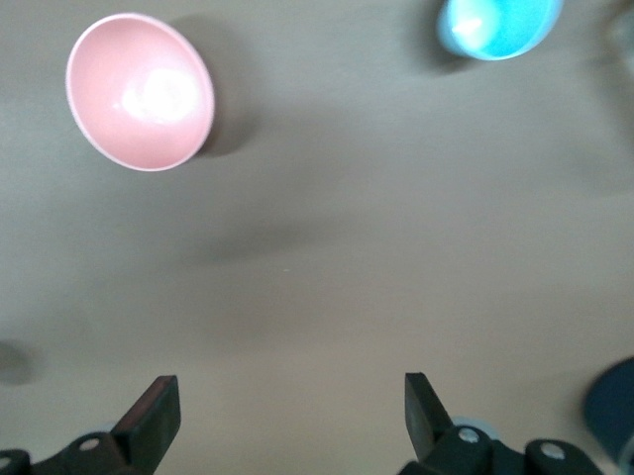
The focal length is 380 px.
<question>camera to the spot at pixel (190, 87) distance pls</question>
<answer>around 0.377 meters</answer>
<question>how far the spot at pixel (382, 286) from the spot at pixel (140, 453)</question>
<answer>around 0.371 meters</answer>
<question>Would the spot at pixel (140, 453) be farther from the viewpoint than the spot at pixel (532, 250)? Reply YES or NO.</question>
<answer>NO</answer>
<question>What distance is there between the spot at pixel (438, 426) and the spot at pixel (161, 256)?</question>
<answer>around 0.419 meters</answer>
